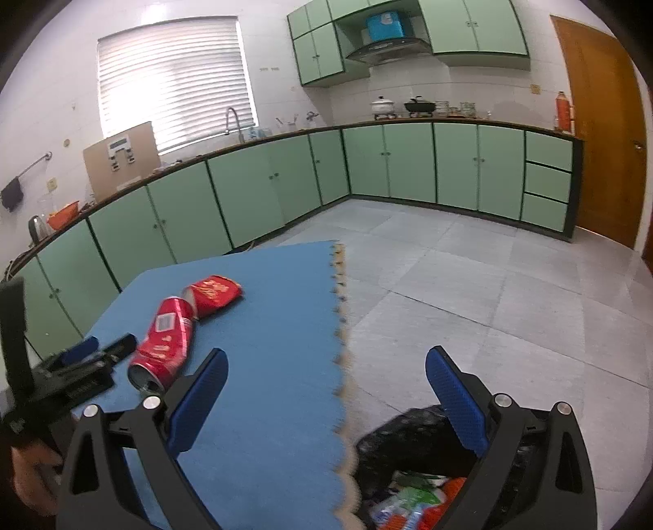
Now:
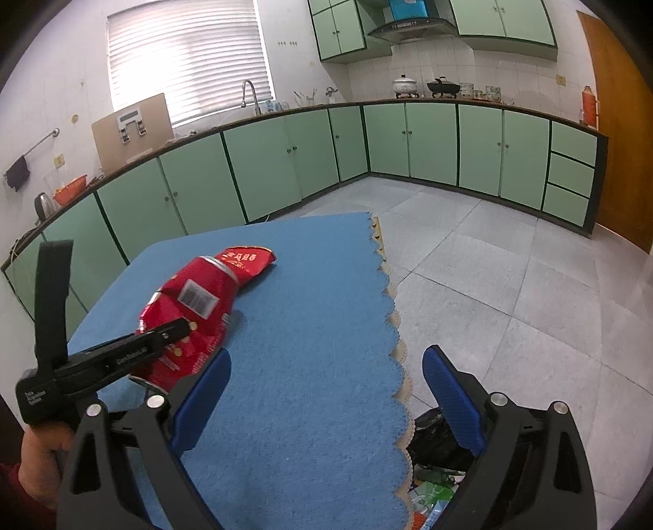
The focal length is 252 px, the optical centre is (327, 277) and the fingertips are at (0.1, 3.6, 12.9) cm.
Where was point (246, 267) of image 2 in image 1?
[217, 298]
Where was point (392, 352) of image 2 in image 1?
[338, 360]
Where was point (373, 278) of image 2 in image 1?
[327, 300]
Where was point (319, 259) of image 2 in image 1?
[284, 285]
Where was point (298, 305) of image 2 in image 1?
[263, 326]
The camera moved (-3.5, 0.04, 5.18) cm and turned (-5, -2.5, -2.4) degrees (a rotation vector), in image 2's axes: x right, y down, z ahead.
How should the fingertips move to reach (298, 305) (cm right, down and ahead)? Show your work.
Match in image 1: (263, 326)
Lens distortion: too large to triangulate
Estimated depth: about 26.4 cm
Right of the camera = (x - centre x) * depth / focal length = (298 - 327) * 26.4 / 252 = -3.0 cm
Down from the camera = (y - centre y) * depth / focal length = (305 - 277) * 26.4 / 252 = 2.9 cm
Offset = (right, down, depth) - fingertips = (-3.0, 2.9, 26.4) - (0.1, 3.6, 12.9) = (-3.1, -0.7, 13.5) cm
Between the fingers? no
